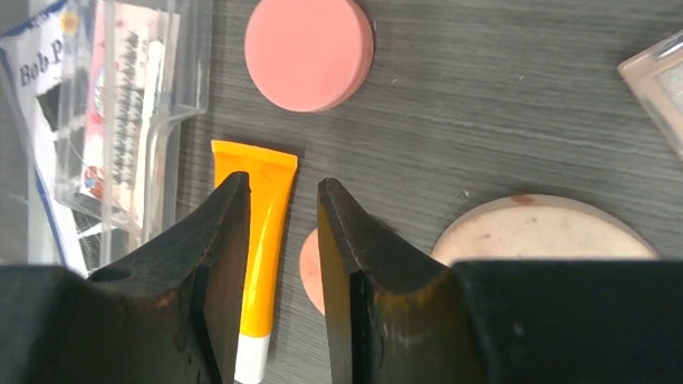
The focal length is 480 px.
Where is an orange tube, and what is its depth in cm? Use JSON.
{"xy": [268, 165], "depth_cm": 22.5}
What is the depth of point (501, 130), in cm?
18.6
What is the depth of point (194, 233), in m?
0.096
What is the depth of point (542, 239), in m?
0.172
